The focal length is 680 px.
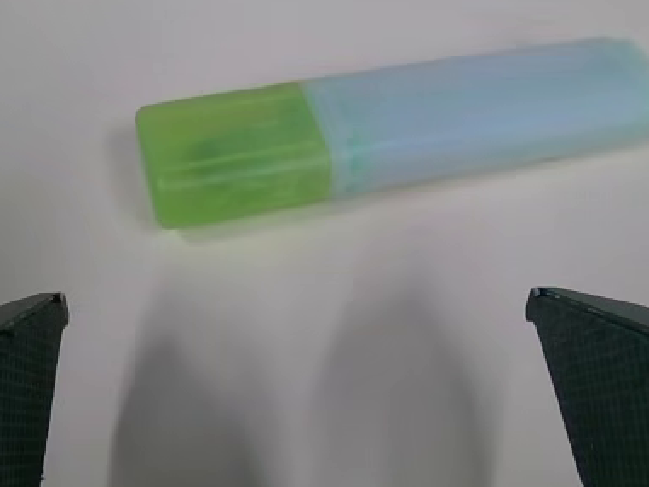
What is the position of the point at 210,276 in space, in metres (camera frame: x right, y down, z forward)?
(-0.022, 0.006, 0.125)

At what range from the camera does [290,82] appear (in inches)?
5.63

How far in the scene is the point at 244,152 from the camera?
13.1 centimetres

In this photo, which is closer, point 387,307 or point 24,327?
point 24,327

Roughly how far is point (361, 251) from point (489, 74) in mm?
48

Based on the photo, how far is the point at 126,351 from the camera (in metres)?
0.114

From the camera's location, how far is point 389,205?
0.457 ft

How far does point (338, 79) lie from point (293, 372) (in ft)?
0.209

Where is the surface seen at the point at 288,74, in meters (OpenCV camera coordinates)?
(-0.009, -0.039, 0.158)

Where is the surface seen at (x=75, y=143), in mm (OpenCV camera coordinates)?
(-54, -22, 141)

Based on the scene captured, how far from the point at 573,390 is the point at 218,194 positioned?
0.235 ft

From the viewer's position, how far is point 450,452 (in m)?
0.111

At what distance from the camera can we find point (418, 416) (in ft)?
0.375

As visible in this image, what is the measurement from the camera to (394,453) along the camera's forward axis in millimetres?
110

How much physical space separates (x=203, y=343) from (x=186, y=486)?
25 mm

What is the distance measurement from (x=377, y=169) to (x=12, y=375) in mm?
86

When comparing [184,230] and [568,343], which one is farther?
[184,230]

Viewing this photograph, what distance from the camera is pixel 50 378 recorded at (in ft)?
0.284

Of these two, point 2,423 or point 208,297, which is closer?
point 2,423

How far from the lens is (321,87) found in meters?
0.141

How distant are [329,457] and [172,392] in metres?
0.028
